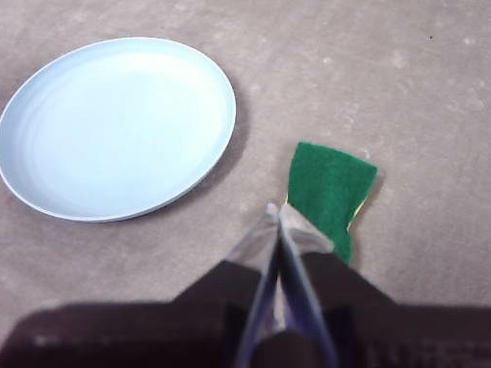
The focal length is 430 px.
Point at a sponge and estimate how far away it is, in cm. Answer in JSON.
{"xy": [331, 182], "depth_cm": 33.1}
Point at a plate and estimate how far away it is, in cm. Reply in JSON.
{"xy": [116, 127], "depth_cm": 39.9}
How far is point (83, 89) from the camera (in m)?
0.424
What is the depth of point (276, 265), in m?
0.116
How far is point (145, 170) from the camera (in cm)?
37.3
